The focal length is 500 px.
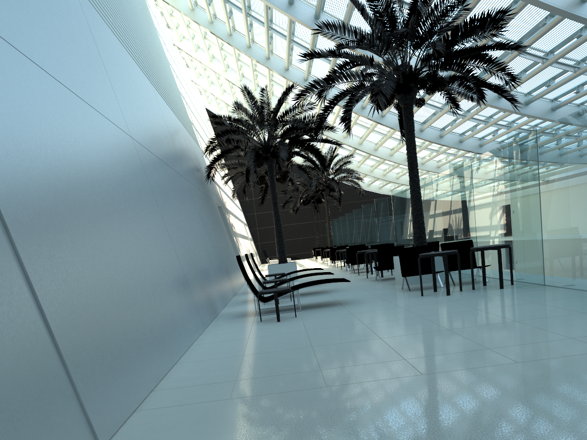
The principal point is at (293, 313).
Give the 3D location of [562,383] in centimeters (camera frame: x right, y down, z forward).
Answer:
(194, 51, 360)

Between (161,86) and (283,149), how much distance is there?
4.00 metres

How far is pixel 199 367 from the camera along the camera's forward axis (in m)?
5.56

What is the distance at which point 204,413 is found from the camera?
391 centimetres

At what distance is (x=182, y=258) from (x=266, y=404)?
17.1ft

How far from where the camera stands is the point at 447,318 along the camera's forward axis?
673cm

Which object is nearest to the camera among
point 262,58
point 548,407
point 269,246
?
point 548,407

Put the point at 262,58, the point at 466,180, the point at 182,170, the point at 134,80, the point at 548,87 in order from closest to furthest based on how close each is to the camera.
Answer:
the point at 134,80 < the point at 466,180 < the point at 182,170 < the point at 548,87 < the point at 262,58

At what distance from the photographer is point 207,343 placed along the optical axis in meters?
7.02

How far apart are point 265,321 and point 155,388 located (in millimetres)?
3733

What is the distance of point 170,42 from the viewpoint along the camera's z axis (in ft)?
85.3

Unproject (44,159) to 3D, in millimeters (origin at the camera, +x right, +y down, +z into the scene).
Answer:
(-2074, -1281, 4172)

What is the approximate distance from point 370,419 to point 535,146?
23.4ft

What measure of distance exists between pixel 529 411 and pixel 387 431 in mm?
919

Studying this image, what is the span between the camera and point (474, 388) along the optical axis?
3.73 m

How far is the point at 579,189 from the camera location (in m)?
7.44

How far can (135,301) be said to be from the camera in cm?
522

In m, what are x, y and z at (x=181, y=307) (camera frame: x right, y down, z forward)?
(-1.61, -0.07, 7.20)

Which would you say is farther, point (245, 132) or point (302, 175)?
point (302, 175)

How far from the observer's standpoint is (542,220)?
8.57m

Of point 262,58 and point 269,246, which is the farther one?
point 269,246

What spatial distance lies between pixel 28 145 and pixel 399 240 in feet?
47.1

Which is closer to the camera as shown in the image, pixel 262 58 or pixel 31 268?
pixel 31 268
